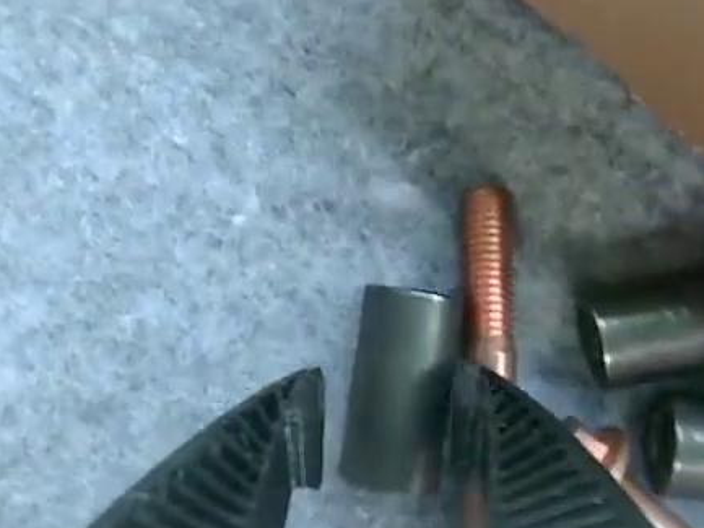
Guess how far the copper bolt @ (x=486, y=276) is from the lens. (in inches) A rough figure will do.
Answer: about 5 inches
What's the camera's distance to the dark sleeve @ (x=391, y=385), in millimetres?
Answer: about 129 millimetres
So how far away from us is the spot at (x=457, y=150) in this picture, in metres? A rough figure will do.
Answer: about 0.14 metres
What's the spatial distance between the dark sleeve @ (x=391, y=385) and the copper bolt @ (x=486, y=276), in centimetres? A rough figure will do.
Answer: about 3 centimetres
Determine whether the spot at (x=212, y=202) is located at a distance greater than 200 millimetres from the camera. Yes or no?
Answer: no
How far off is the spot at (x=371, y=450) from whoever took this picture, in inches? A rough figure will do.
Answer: about 5 inches
